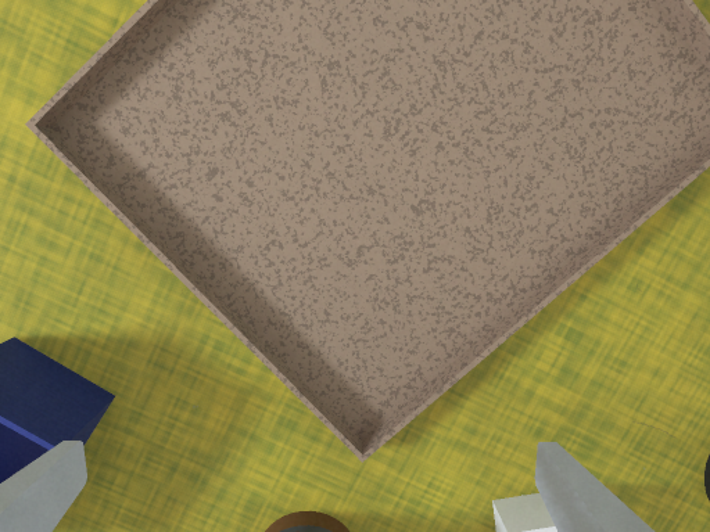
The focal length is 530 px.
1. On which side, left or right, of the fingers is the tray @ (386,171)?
right
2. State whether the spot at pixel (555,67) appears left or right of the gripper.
right
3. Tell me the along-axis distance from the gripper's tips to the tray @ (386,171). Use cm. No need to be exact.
21 centimeters
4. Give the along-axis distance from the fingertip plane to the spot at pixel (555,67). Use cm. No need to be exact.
22 centimeters
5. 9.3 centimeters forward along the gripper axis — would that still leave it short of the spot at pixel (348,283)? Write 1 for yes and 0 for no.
1
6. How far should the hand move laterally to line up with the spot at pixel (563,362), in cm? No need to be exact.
right 14 centimeters
